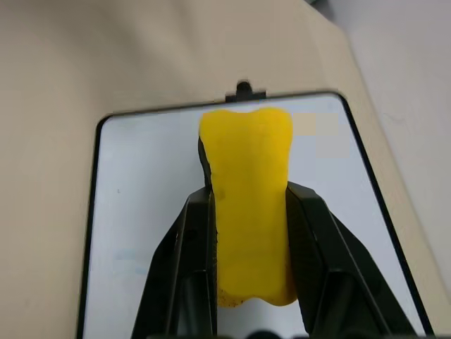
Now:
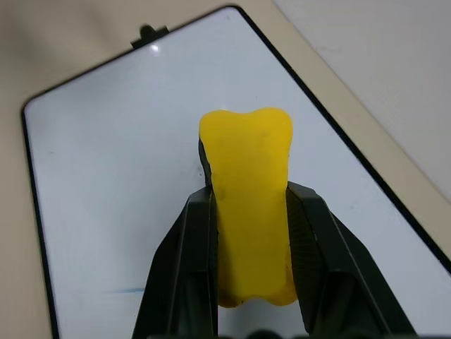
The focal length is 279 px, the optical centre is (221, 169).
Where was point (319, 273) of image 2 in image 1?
on the gripper
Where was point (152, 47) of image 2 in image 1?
hidden
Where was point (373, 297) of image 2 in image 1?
on the gripper
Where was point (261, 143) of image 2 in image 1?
moved
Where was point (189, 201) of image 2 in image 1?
on the gripper
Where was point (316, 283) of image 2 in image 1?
on the gripper
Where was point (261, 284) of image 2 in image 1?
moved
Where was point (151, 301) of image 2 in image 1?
on the gripper
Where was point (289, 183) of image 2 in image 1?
on the gripper
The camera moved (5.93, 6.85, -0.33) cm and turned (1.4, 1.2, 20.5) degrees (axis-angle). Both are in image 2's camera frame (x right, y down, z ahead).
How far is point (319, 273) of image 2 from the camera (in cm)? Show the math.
Match in image 1: it moves with the camera, so can't triangulate
Depth: about 6.5 cm
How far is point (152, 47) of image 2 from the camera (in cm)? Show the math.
Match in image 1: hidden, so can't triangulate
Depth: about 20.5 cm
